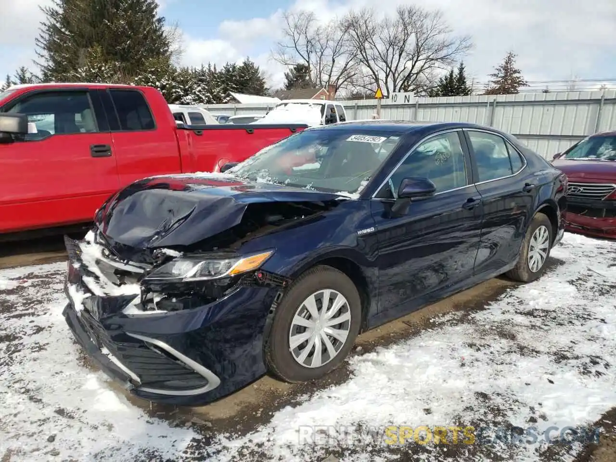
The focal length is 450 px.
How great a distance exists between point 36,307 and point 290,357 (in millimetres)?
2538

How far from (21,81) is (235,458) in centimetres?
5109

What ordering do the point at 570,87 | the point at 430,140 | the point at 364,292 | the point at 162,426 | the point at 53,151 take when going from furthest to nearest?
1. the point at 570,87
2. the point at 53,151
3. the point at 430,140
4. the point at 364,292
5. the point at 162,426

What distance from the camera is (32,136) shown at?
4699 mm

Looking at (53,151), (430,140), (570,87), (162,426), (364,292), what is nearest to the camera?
(162,426)

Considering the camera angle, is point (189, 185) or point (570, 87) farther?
point (570, 87)

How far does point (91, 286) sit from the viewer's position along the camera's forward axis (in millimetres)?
2617

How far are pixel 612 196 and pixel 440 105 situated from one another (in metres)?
11.6

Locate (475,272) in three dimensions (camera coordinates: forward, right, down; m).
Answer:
(3.93, 1.47, 0.36)

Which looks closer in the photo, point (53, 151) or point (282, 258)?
point (282, 258)

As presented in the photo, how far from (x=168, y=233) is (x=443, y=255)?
2097mm

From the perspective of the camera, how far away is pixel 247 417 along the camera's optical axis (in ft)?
8.33

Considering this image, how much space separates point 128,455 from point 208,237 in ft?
3.81

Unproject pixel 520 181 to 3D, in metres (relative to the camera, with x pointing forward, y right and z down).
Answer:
(4.32, 2.05, -0.47)

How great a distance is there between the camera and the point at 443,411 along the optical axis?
2623 mm

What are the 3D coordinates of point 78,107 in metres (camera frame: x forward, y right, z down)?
(5.09, -2.60, -1.40)

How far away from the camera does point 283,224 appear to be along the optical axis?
2.69m

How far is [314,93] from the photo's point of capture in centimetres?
5425

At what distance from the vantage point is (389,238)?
3.09 metres

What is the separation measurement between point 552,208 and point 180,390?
421 centimetres

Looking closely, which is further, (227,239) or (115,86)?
(115,86)

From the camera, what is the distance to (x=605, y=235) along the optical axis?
21.4 ft

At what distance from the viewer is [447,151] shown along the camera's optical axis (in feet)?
12.3
